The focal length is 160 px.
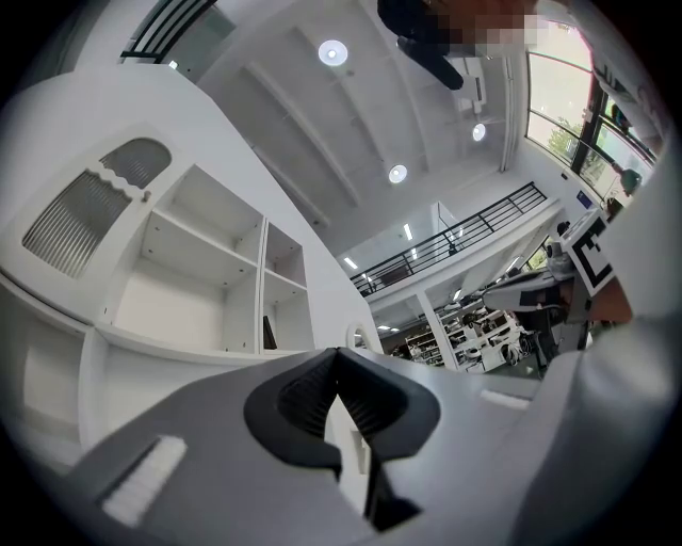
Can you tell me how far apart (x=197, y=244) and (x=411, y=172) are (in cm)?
616.0

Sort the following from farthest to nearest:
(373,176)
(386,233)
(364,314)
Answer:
1. (386,233)
2. (373,176)
3. (364,314)

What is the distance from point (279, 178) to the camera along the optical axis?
4.297 metres

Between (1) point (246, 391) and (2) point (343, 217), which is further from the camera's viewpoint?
(2) point (343, 217)

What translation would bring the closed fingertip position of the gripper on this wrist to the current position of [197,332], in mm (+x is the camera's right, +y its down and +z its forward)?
(-505, 176, 345)

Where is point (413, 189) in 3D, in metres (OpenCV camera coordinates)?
(2.794, -2.835, 5.045)

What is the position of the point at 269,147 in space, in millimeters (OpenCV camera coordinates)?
(-1781, -3272, 3552)

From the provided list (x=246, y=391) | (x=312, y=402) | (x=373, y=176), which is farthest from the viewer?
(x=373, y=176)

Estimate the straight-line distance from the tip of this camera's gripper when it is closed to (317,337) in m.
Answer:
0.616

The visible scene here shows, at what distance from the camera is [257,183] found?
126.2 cm

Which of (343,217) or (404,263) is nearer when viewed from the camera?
(404,263)

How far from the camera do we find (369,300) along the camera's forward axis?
14.356ft

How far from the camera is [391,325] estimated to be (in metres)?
6.295

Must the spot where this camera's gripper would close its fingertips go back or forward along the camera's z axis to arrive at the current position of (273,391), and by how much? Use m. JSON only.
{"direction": "back", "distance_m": 0.051}

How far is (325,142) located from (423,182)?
3.621 meters

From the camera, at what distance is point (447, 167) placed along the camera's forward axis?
4574 mm

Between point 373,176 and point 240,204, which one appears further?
point 373,176

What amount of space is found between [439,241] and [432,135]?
3.398m

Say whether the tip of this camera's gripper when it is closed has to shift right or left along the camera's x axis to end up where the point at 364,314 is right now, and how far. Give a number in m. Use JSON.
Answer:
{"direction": "right", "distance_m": 0.415}

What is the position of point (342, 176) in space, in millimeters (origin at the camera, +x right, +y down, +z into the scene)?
(231, -2924, 4673)

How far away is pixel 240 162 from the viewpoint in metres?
1.139

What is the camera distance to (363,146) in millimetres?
4054

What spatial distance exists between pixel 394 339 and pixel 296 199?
6665mm

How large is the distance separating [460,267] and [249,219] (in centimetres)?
456.5

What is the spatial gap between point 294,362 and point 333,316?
4.432ft

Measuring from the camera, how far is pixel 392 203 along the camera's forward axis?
5.294 metres

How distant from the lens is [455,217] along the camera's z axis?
4.191m
